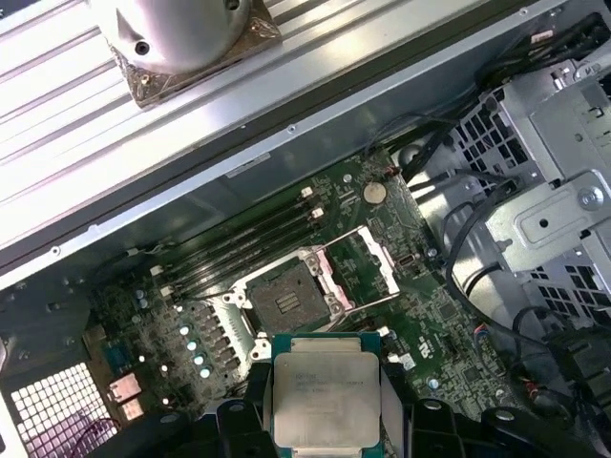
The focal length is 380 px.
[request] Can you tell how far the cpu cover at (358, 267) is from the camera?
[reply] Approx. 33.8 cm
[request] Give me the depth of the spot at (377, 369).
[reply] Approx. 15.4 cm
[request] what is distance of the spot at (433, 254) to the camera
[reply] Approx. 33.7 cm
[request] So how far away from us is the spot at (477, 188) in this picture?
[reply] Approx. 35.0 cm
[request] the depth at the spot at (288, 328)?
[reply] Approx. 33.1 cm
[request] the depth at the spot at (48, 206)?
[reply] Approx. 37.3 cm
